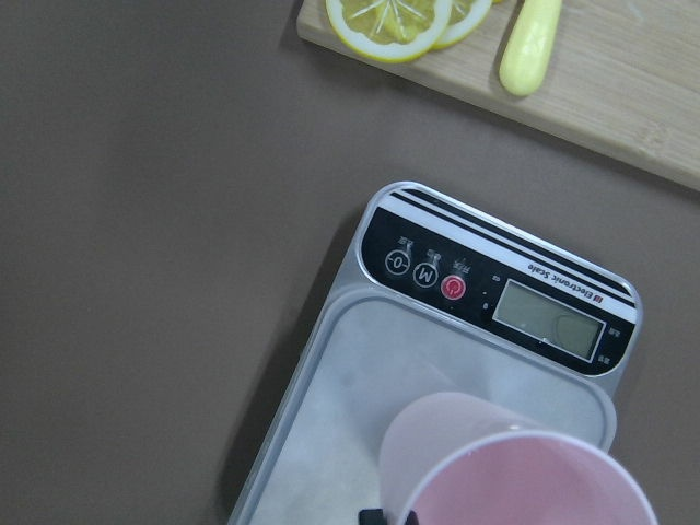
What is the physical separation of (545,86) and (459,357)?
0.14m

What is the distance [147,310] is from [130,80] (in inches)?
4.40

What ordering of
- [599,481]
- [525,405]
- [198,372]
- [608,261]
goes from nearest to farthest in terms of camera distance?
[599,481]
[525,405]
[198,372]
[608,261]

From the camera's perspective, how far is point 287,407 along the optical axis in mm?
217

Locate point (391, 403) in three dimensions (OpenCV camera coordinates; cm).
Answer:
(1.8, 6.0, 22.1)

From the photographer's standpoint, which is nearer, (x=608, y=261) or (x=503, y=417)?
(x=503, y=417)

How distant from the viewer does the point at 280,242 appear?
0.831 feet

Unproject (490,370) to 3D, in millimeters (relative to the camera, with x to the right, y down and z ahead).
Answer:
(62, 46, 224)

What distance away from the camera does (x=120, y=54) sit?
0.25 meters

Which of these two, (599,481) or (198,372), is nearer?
(599,481)

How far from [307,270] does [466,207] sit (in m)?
0.08

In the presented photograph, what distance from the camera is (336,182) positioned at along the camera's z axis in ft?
0.84

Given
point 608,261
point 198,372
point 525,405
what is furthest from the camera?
point 608,261

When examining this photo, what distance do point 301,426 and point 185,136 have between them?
0.487 ft

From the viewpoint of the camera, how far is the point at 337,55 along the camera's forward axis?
257 millimetres

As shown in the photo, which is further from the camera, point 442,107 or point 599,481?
point 442,107

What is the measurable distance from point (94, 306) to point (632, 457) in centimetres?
28.7

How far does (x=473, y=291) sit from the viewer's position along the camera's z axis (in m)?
0.24

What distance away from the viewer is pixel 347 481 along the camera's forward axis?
0.22m

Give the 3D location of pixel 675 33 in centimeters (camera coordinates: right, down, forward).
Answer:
(16.6, -11.9, 25.8)

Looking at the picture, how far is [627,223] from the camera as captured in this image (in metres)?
0.27

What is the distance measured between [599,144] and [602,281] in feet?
0.23

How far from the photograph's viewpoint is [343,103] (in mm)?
257
